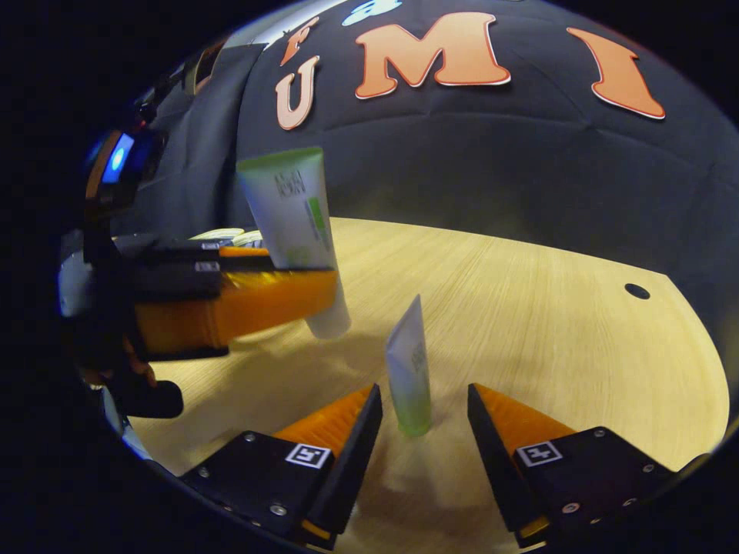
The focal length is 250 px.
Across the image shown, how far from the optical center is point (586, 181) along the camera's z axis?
0.277 m

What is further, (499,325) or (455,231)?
(455,231)

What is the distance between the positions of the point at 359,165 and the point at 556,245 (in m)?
0.511

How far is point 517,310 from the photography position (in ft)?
0.890

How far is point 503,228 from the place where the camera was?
1.479 feet

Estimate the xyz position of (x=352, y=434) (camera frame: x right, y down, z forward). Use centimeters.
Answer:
(-1.2, 8.0, 9.1)

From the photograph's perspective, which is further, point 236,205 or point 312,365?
point 236,205

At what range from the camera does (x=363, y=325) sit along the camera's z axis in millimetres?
294

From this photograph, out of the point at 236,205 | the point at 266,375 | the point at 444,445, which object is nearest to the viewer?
the point at 444,445

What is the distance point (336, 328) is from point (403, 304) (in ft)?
0.494

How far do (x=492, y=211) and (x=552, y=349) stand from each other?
35.0cm

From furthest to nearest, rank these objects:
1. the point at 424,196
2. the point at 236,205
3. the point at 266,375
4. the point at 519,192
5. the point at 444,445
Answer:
the point at 236,205
the point at 424,196
the point at 519,192
the point at 266,375
the point at 444,445

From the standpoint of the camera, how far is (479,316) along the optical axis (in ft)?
0.909

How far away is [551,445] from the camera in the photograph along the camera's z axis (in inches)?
2.07

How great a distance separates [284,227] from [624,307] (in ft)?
1.456

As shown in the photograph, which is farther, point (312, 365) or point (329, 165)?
point (329, 165)

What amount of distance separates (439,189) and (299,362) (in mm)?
458

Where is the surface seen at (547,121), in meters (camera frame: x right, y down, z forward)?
(0.281, -0.316, 0.258)

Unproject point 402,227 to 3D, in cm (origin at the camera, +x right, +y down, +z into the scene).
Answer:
(8.0, -14.3, 61.2)

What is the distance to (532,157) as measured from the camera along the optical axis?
32.2cm

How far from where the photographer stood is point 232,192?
3.143ft

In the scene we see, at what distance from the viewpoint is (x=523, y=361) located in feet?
0.660

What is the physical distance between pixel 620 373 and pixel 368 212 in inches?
26.25
